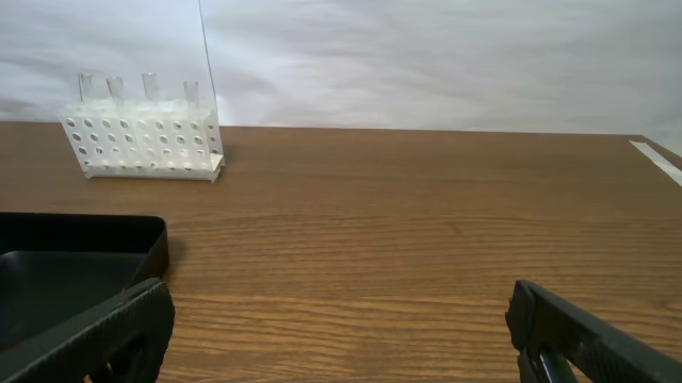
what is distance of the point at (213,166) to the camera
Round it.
About 46cm
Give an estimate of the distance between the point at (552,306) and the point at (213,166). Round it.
About 44cm
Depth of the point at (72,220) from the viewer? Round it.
About 32cm
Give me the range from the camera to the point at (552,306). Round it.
About 8cm
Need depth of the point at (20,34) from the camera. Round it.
About 54cm
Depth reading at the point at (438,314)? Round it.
About 30cm
